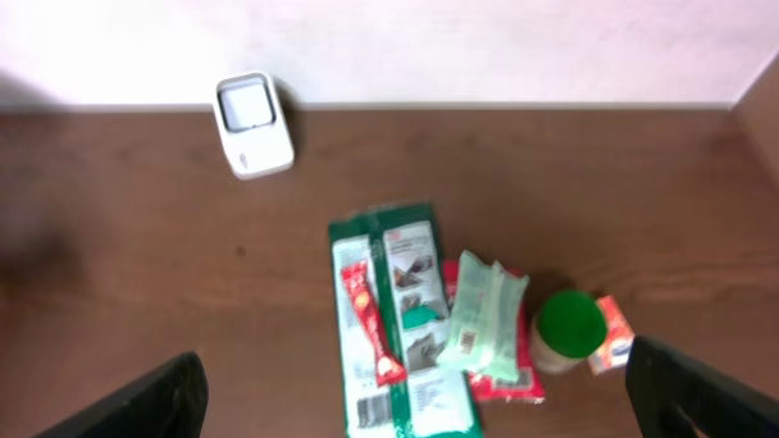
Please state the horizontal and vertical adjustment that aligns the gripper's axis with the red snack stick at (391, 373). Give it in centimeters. Left by 1.7 cm; down by 25.1 cm.
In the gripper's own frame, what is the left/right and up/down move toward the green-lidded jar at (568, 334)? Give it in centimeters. Right by 16.0 cm; down by 19.6 cm.
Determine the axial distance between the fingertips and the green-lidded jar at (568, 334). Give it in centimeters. 26.1 cm.
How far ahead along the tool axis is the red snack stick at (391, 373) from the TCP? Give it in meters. 0.265 m.
